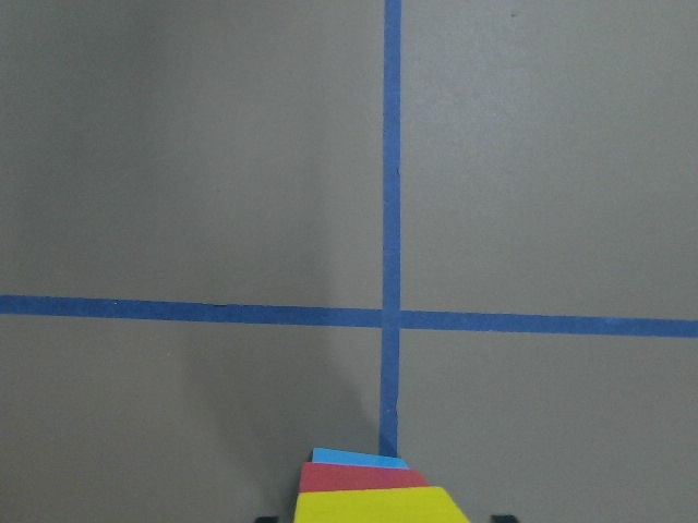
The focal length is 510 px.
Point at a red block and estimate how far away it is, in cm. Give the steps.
Location: (319, 476)
Edge pixels: (301, 477), (423, 477)
Apparent span = 423 - 301 = 122 px
Real span ≈ 5.5 cm
Distance = focal length × real span / apparent span = 510 × 5.5 / 122 = 23.0 cm
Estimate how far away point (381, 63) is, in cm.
29.4
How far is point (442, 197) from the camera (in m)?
0.287
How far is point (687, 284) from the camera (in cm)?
28.9
